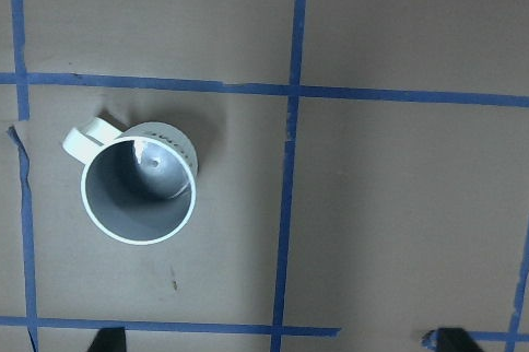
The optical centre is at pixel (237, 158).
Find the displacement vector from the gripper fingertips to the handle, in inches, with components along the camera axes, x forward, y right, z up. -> (8.4, -5.0, 2.7)
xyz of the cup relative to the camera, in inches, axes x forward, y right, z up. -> (18.1, -3.5, -0.6)
